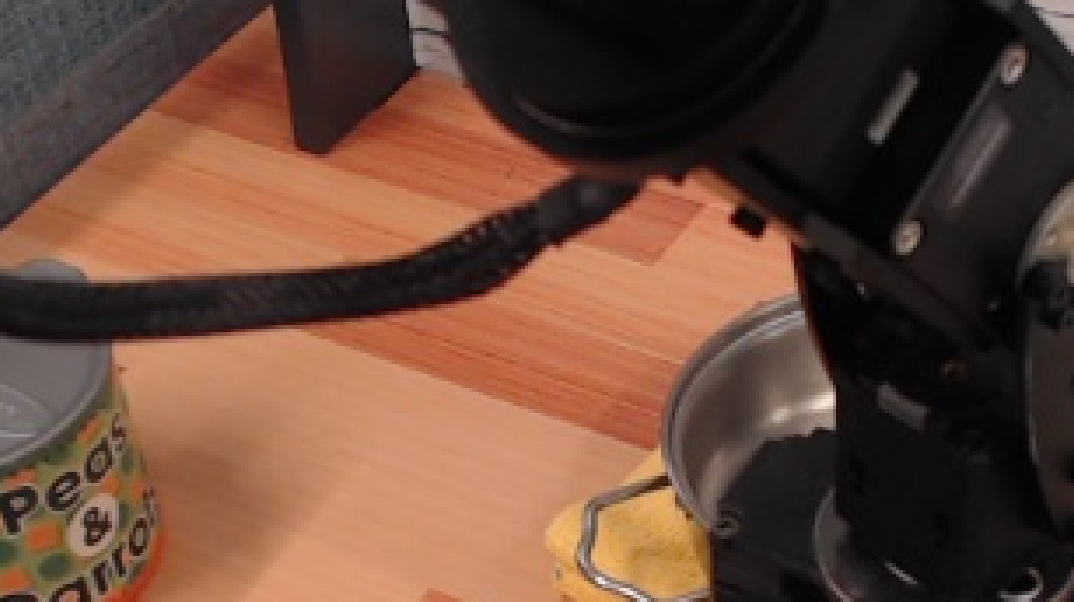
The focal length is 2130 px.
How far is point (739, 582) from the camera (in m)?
0.329
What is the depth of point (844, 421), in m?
0.303
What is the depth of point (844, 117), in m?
0.229
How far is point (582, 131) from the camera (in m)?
0.211
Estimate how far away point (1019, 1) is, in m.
0.234
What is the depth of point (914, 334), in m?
0.299
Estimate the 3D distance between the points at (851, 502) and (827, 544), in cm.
0.8
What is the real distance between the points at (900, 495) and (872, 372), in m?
0.020
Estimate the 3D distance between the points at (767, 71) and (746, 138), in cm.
0.8
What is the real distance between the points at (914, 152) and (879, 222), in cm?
0.9
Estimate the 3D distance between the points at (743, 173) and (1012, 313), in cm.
5.4
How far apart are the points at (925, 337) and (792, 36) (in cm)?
10.6
